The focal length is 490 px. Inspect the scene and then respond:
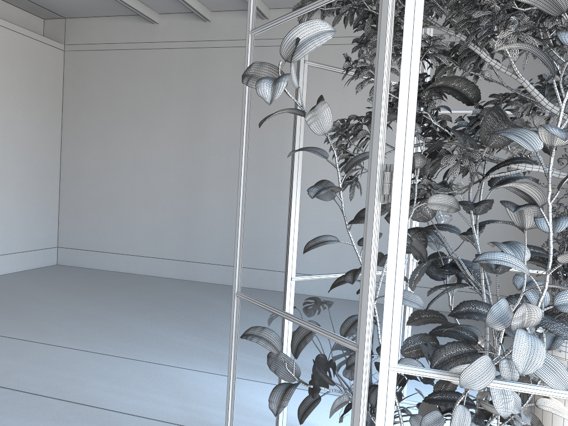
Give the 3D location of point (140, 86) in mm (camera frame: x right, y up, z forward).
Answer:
(-2390, 2112, 8198)

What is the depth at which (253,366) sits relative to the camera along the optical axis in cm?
442

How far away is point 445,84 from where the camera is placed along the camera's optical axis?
7.34 feet

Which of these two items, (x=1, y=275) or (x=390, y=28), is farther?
(x=1, y=275)

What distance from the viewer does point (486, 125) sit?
209cm

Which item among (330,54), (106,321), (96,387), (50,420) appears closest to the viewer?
(50,420)

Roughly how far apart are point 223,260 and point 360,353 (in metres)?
6.56

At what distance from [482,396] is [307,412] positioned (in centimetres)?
69

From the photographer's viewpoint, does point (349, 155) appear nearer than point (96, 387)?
Yes

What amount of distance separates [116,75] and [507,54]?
24.9 ft

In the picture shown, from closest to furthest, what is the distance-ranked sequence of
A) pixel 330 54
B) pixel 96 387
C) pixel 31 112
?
pixel 96 387
pixel 330 54
pixel 31 112

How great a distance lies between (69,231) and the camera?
870cm

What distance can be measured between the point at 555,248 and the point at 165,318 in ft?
16.8

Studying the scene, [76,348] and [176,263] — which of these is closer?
[76,348]

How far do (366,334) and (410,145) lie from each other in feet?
1.83

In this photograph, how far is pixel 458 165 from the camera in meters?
2.08

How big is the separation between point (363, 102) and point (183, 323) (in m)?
4.00

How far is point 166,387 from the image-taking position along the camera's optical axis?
3.87 meters

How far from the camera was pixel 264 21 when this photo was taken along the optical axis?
755cm

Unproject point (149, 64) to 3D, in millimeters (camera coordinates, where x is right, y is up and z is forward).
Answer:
(-2226, 2455, 8140)

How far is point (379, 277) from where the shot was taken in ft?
23.6

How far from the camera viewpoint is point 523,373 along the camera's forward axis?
1.11 meters

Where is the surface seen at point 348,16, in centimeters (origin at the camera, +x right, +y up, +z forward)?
(30, 92, 230)
